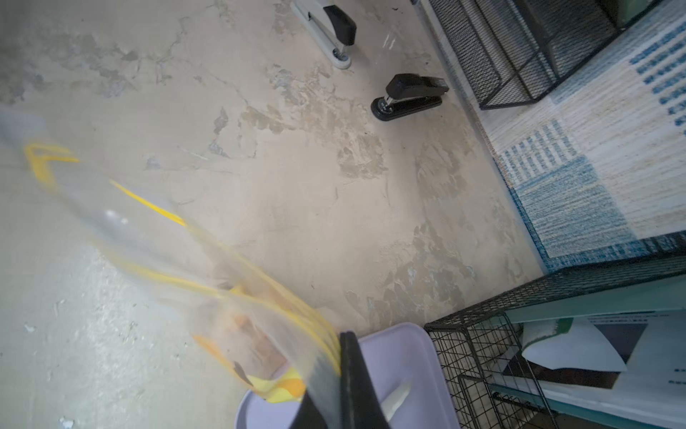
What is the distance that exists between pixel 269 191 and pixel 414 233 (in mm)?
213

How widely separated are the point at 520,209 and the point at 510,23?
0.311 m

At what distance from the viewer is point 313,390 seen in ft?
0.218

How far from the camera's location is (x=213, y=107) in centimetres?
33.0

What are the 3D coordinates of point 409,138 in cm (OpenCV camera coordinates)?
(12.2, -11.9, 41.8)

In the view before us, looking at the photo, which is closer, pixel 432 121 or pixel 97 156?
pixel 97 156

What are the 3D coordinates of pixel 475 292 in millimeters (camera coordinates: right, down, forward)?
(198, 108, 352)

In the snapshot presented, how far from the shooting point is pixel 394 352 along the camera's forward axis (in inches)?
11.33

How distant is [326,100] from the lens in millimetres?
393

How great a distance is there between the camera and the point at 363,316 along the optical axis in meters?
0.293

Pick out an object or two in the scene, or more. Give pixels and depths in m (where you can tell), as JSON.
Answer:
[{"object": "black stapler", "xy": [409, 95], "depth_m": 0.393}, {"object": "cookies", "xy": [259, 349]}]

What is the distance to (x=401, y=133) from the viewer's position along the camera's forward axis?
41.7 cm

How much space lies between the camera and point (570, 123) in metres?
0.379

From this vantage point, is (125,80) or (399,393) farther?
(125,80)

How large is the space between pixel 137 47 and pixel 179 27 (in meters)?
0.068

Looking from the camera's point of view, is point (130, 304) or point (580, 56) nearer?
point (130, 304)

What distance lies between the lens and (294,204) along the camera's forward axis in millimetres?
316

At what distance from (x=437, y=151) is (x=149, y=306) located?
1.475ft
